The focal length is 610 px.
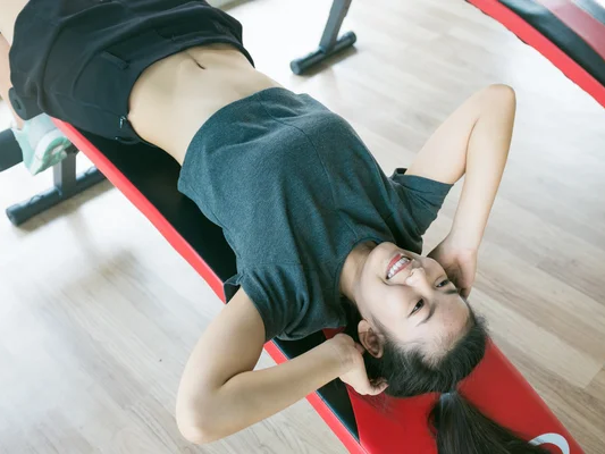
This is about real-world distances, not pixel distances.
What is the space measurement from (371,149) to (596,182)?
725mm

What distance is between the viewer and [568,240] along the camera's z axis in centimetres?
178

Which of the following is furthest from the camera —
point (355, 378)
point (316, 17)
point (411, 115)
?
point (316, 17)

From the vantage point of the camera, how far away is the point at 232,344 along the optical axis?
930mm

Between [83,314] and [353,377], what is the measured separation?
0.86 meters

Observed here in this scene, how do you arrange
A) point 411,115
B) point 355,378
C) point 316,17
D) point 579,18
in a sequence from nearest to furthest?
point 355,378
point 579,18
point 411,115
point 316,17

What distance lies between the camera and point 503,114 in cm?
116

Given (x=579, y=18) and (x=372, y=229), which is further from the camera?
(x=579, y=18)

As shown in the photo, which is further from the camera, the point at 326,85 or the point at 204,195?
the point at 326,85

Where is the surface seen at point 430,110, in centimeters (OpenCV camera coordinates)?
(46, -42, 218)

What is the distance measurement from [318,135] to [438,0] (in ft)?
6.27

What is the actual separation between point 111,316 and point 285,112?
2.50 ft

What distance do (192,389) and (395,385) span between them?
370 millimetres

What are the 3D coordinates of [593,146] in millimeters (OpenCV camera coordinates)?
(983, -271, 2050)

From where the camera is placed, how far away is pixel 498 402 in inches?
44.6

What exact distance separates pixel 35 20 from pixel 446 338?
3.45 feet

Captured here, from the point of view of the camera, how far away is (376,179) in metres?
1.16

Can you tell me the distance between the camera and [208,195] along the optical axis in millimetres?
1161

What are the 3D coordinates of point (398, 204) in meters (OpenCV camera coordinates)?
(0.19, -0.04, 1.17)

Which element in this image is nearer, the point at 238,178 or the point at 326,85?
the point at 238,178

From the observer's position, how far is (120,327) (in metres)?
1.57

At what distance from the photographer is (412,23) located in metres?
2.60

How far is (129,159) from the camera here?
136cm
